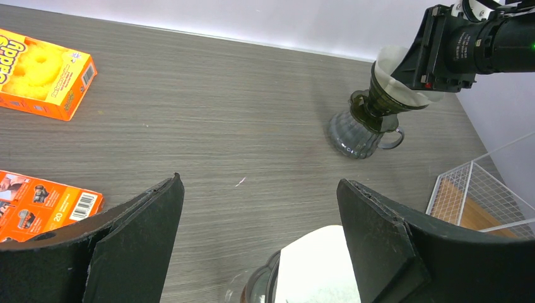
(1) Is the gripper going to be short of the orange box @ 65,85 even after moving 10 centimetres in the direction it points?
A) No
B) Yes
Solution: B
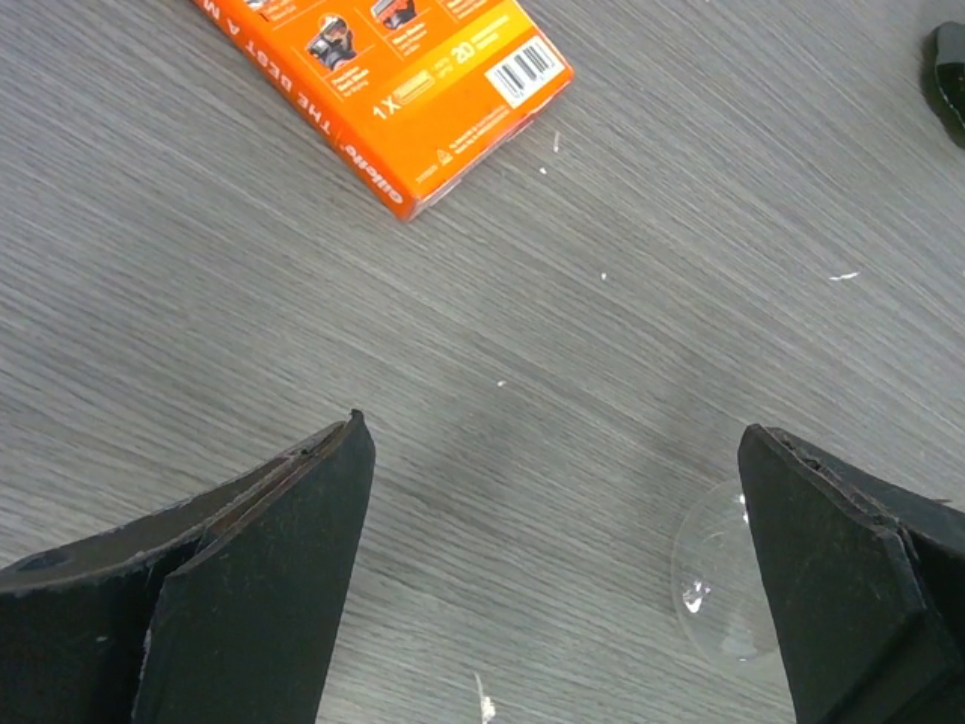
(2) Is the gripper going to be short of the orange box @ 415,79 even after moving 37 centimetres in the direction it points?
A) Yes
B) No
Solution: B
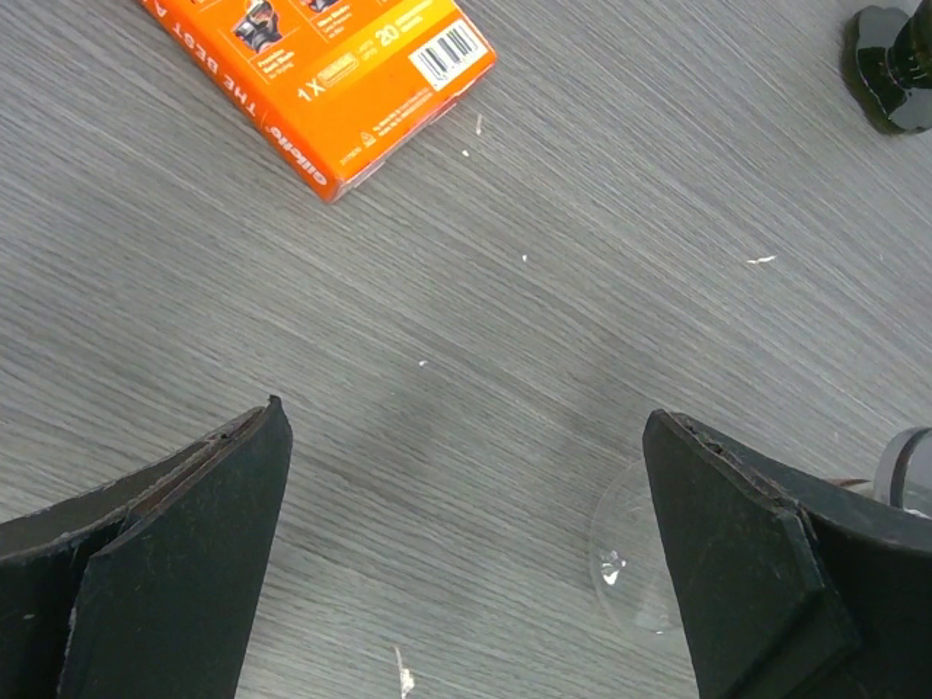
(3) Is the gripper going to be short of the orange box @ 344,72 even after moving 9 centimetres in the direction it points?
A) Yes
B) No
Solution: A
